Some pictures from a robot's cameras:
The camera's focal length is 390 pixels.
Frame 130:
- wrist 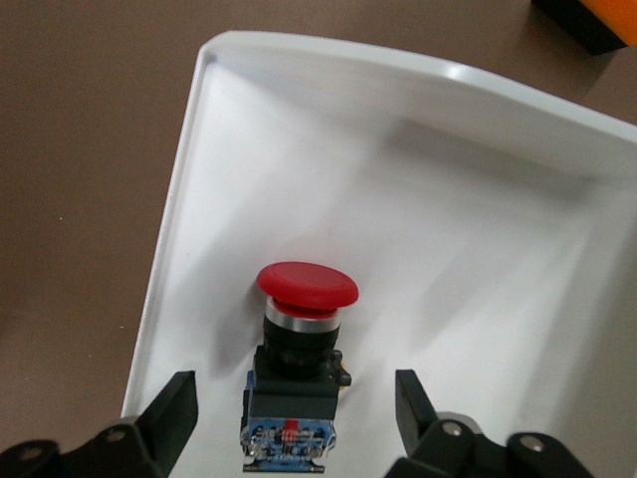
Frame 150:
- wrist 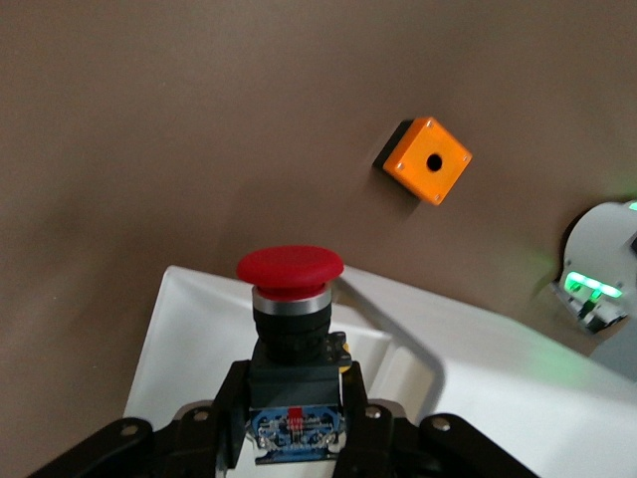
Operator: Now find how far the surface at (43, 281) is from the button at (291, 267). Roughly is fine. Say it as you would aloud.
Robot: forty-two centimetres
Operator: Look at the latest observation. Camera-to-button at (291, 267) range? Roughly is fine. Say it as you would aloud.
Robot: thirteen centimetres
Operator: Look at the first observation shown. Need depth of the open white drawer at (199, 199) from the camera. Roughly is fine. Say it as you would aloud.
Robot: fifteen centimetres
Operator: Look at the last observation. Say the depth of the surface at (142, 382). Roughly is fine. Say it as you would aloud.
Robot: thirty-two centimetres
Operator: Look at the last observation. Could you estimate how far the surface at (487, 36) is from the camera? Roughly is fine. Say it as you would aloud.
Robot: forty-nine centimetres
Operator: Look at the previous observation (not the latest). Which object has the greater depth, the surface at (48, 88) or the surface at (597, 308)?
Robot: the surface at (48, 88)
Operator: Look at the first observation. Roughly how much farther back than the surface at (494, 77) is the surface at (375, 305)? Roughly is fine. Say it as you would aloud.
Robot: eight centimetres
